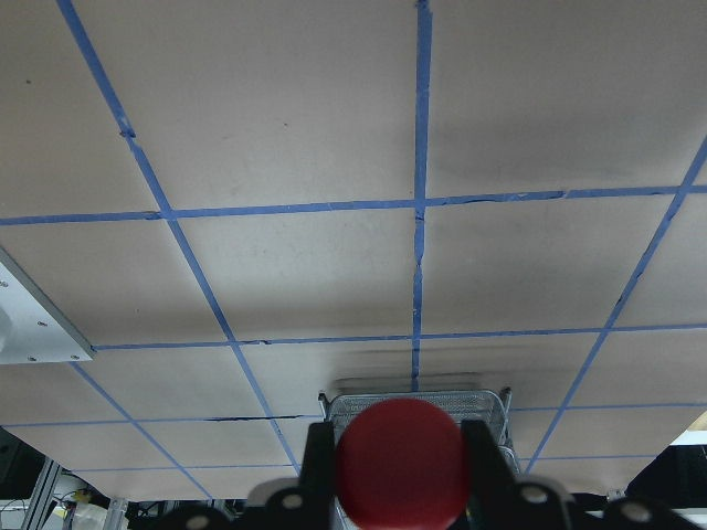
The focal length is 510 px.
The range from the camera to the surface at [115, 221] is 50.1 centimetres.
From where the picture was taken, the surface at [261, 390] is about 78.4 centimetres away.
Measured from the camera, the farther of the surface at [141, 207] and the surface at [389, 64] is the surface at [141, 207].
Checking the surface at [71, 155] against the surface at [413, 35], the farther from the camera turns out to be the surface at [71, 155].
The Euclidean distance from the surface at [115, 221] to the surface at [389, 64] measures 30.7 centimetres.
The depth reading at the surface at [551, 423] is 87.8 centimetres.
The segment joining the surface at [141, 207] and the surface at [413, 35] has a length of 29.4 centimetres.
